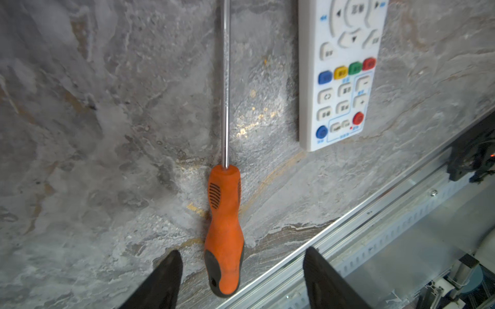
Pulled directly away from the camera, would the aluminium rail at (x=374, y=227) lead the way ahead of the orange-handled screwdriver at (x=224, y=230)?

yes

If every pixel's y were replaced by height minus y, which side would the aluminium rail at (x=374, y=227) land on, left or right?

right

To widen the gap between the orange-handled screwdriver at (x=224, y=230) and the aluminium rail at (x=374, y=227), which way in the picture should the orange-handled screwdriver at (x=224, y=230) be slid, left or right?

left

